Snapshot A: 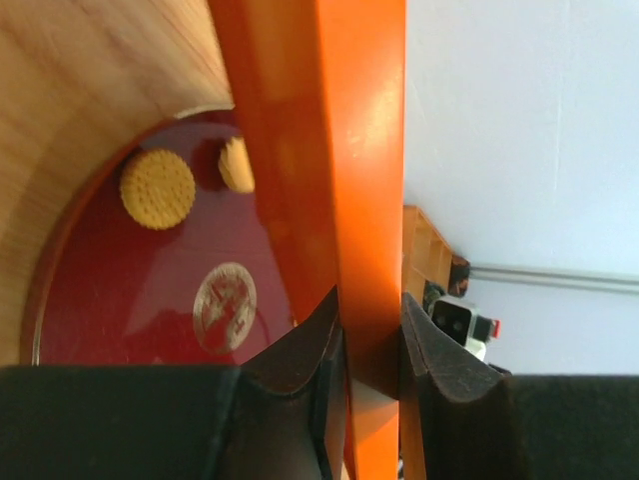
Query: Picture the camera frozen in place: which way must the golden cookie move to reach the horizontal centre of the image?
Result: right
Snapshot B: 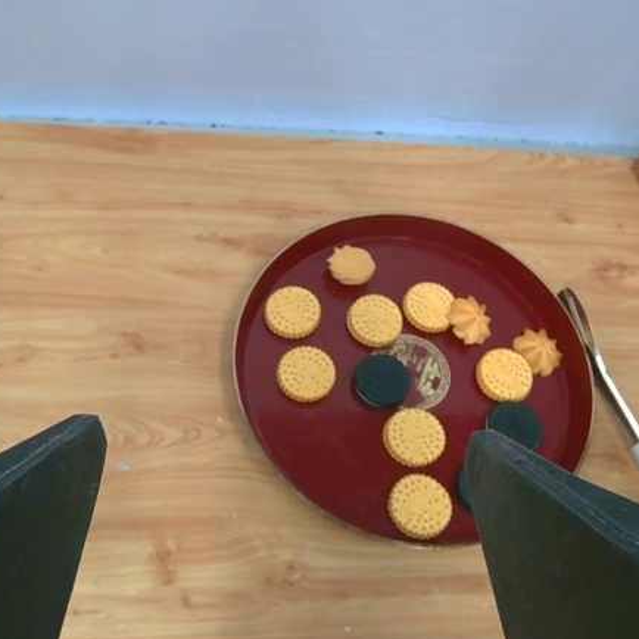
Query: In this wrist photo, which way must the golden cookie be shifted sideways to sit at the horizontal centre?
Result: left
